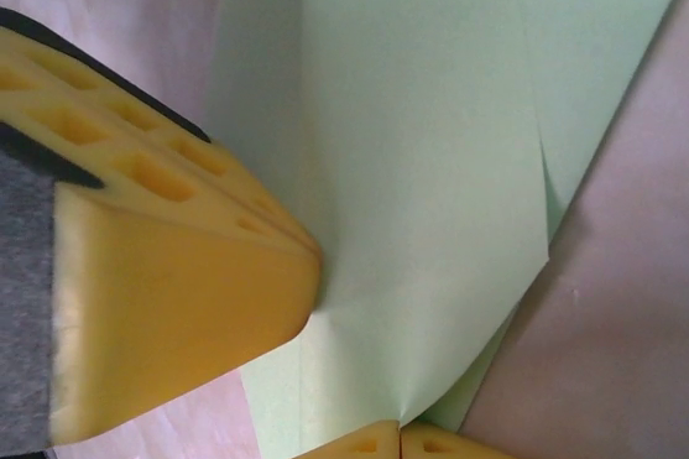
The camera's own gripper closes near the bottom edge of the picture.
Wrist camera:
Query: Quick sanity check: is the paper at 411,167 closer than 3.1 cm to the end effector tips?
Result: No
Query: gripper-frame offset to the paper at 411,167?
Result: 0.2 cm right, 5.1 cm up, 1.4 cm forward
